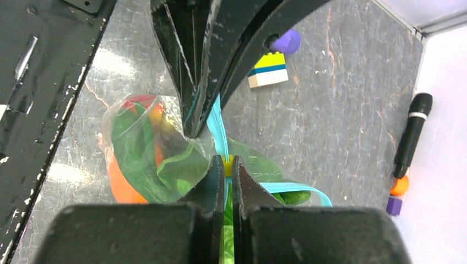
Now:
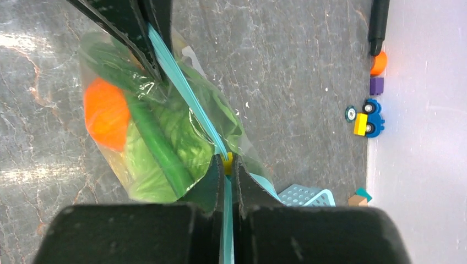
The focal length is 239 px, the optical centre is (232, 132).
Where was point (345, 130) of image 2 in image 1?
hidden
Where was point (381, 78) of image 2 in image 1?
[400, 201]
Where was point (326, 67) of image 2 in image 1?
[350, 177]
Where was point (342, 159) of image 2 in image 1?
out of view
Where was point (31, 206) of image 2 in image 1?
hidden
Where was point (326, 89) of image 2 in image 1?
[345, 197]
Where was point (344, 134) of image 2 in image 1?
hidden
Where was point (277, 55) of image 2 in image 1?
[309, 156]
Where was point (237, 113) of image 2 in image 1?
hidden
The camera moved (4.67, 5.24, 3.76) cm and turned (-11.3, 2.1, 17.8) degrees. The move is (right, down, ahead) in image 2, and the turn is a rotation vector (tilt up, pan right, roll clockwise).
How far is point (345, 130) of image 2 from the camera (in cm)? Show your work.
Same point in image 1: hidden, so can't triangulate
Depth by eye ~ 55.0 cm
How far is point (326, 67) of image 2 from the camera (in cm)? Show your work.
Same point in image 1: (350, 177)
Lens distortion: small
Without the rotation = (350, 177) rotated by (11.3, -2.1, -17.8) degrees = (340, 94)
Parallax in y = 94 - 67 = 27 px
Pixels from centre = 94 - 132 = -38 px
Depth = (focal length * move down - pixels from centre * move ahead) / parallax = (239 * 5.24 - (-38) * 3.76) / 27 = (1252.36 - (-142.88)) / 27 = 1395.24 / 27 = 51.7 cm
